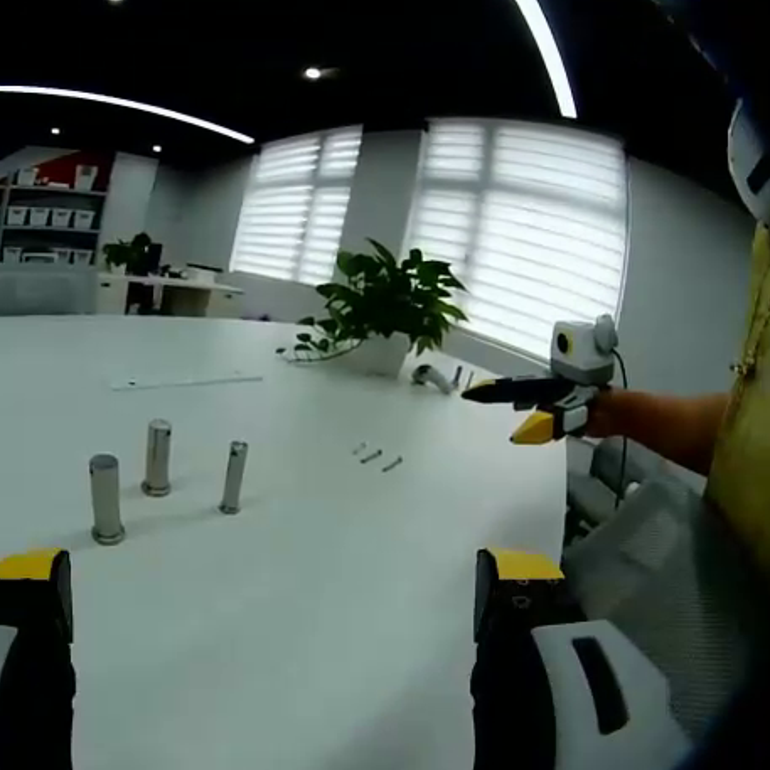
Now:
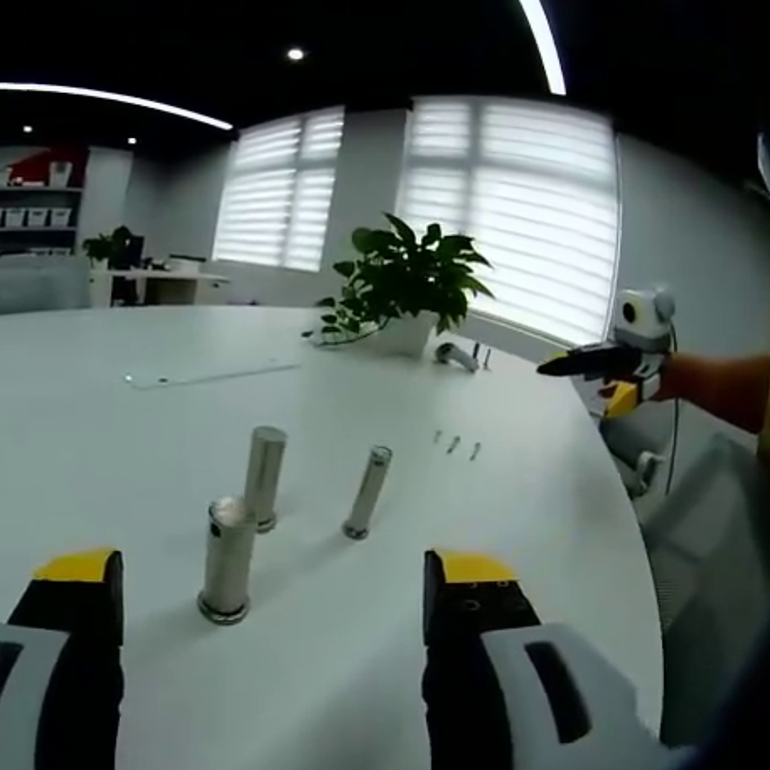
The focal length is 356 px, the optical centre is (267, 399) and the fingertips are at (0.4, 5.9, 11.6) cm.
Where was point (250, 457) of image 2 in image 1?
[147, 442]
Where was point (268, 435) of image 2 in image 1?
[160, 426]
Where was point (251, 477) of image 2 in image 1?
[148, 456]
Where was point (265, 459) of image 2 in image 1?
[156, 441]
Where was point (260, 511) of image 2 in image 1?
[154, 480]
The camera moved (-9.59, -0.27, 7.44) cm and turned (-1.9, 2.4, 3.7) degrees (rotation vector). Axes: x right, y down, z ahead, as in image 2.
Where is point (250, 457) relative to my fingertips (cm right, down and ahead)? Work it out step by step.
In image 1: (147, 442)
Lens distortion: small
Corrected for the turn = (147, 442) rotated by (1.9, -2.4, -3.7) degrees = (133, 439)
Disparity in x = 133 - 250 = -117 px
Pixels from centre = 133 - 267 = -134 px
Depth = (focal length · move right - pixels from centre · move ahead) / disparity = (356 · (-9.59) - (-134) · 7.44) / (-117) = (-3414.04 - (-996.96)) / (-117) = -2417.08 / (-117) = 20.7 cm
Right of the camera = (x - centre x) · depth / focal length = (250 - 267) · 20.7 / 356 = -1.0 cm
Down from the camera = (y - centre y) · depth / focal length = (457 - 399) · 20.7 / 356 = 3.4 cm
From the fingertips = (right, down, depth) - fingertips = (-1.0, 3.4, 20.7) - (0.4, 5.9, 11.6) = (-1.4, -2.5, 9.1) cm
Between the fingers? no
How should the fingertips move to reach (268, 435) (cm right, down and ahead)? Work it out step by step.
In image 1: (160, 426)
Lens distortion: small
Corrected for the turn = (160, 426) rotated by (1.9, -2.4, -3.7) degrees = (145, 422)
Disparity in x = 145 - 268 = -123 px
Pixels from centre = 145 - 267 = -122 px
Depth = (focal length · move right - pixels from centre · move ahead) / disparity = (356 · (-9.59) - (-122) · 7.44) / (-123) = (-3414.04 - (-907.68)) / (-123) = -2506.36 / (-123) = 20.4 cm
Right of the camera = (x - centre x) · depth / focal length = (268 - 267) · 20.4 / 356 = 0.1 cm
Down from the camera = (y - centre y) · depth / focal length = (435 - 399) · 20.4 / 356 = 2.1 cm
From the fingertips = (right, down, depth) - fingertips = (0.1, 2.1, 20.4) - (0.4, 5.9, 11.6) = (-0.3, -3.8, 8.8) cm
Between the fingers? no
